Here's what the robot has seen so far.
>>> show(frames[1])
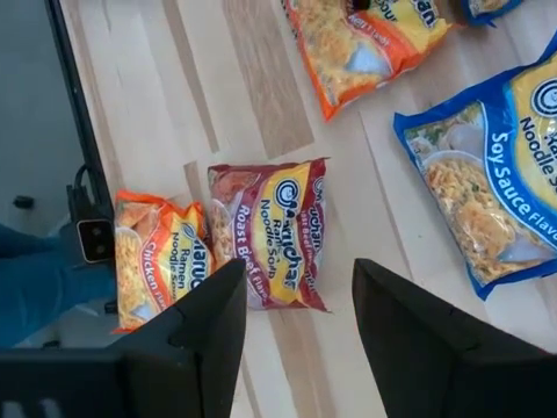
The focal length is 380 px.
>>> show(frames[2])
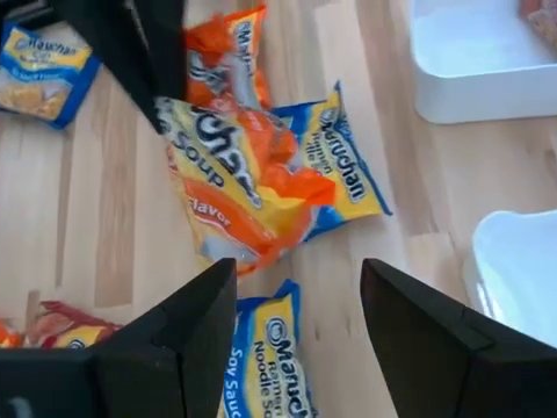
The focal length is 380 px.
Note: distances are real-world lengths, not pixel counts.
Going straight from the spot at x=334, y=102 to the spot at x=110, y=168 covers 0.26m.
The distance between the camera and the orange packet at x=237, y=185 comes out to 0.14m.
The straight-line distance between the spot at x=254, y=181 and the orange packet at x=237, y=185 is 0.01m.
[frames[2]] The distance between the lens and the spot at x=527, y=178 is 0.32m.
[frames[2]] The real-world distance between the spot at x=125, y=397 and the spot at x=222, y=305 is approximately 0.04m.
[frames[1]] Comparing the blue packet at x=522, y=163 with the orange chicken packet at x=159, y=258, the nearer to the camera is the blue packet.
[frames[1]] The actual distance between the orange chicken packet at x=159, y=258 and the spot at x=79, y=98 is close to 0.22m.
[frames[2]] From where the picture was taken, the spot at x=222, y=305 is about 0.08m away.
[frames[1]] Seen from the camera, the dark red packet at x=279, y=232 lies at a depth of 0.30m.
